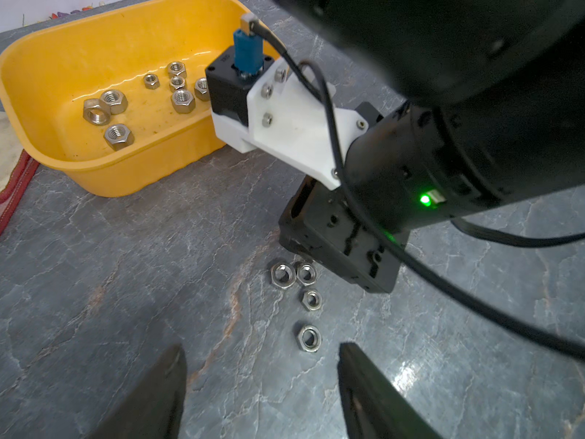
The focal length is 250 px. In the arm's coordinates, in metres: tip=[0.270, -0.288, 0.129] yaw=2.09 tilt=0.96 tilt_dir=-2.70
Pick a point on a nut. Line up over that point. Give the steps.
Nut: pixel (96, 108)
Spot straight below the gripper: (244, 355)
Gap right in the picture ≈ -0.160 m
Gap up in the picture ≈ 0.210 m
Picture right, in the arm's axes = (cos(yaw), sin(yaw)) = (cos(2.09), sin(2.09)) = (-0.496, 0.868)
Picture up, in the arm's axes = (-sin(yaw), cos(yaw)) = (-0.868, -0.496)
Move = gap right * picture right + gap up * picture up = -0.160 * (-0.496, 0.868) + 0.210 * (-0.868, -0.496) = (-0.103, -0.243) m
New position = tip + move = (0.270, -0.288) + (-0.103, -0.243) = (0.167, -0.531) m
Length of the move = sqrt((-0.103)^2 + (-0.243)^2) = 0.264 m
Lined up already (within 0.02 m)? 0.264 >= 0.02, so no
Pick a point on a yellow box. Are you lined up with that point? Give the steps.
Yellow box: pixel (62, 64)
Spot straight below the gripper: (244, 355)
Gap right in the picture ≈ -0.194 m
Gap up in the picture ≈ 0.243 m
Picture right, in the arm's axes = (cos(yaw), sin(yaw)) = (cos(2.09), sin(2.09)) = (-0.496, 0.868)
Picture up, in the arm's axes = (-sin(yaw), cos(yaw)) = (-0.868, -0.496)
Move = gap right * picture right + gap up * picture up = -0.194 * (-0.496, 0.868) + 0.243 * (-0.868, -0.496) = (-0.115, -0.289) m
New position = tip + move = (0.270, -0.288) + (-0.115, -0.289) = (0.155, -0.577) m
Length of the move = sqrt((-0.115)^2 + (-0.289)^2) = 0.311 m
Lined up (within 0.02 m)? 0.311 >= 0.02, so no
